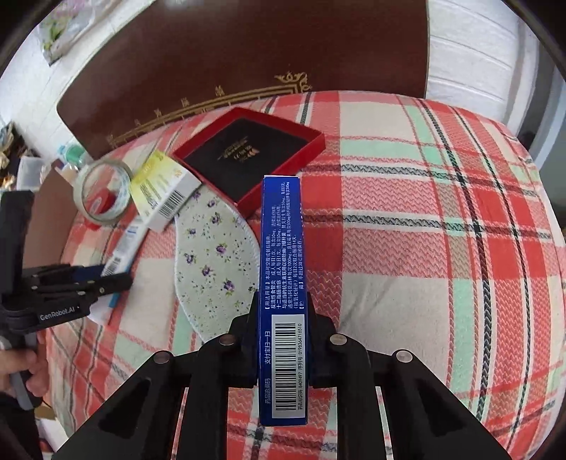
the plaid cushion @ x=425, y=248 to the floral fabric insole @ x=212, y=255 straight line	15.7 cm
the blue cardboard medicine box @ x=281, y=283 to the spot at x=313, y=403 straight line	8.2 cm
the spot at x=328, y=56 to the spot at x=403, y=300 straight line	32.2 cm
